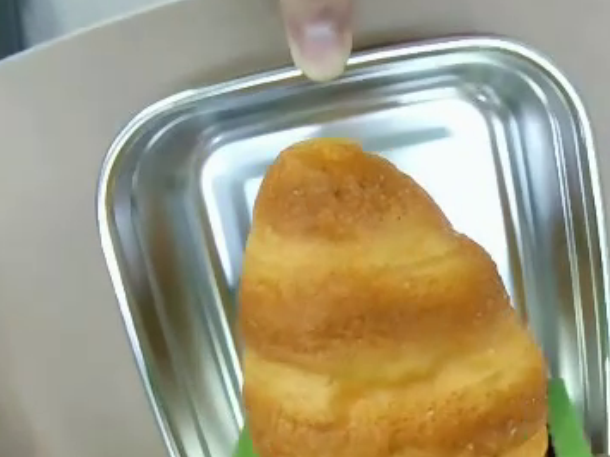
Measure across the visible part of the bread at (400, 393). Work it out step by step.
Physical size: about 5.3 cm
Endpoints: (244, 393), (543, 393)
Size in the image = 543 - 244 = 299 px
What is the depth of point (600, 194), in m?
0.15
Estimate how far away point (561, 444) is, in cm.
11.9
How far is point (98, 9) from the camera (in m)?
0.92
